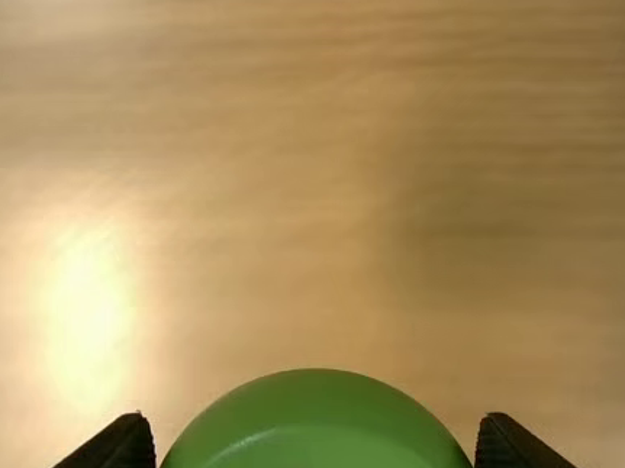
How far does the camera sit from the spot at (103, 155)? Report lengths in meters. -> About 0.177 meters from the camera.
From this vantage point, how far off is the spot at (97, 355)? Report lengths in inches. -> I'd say 7.5 inches.
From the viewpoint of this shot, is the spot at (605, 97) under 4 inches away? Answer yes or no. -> no
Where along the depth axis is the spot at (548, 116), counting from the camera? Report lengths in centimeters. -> Estimated at 16.9 centimeters.
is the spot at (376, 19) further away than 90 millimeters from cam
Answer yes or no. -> yes
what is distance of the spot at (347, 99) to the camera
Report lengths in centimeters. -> It's 17.1 centimeters away.
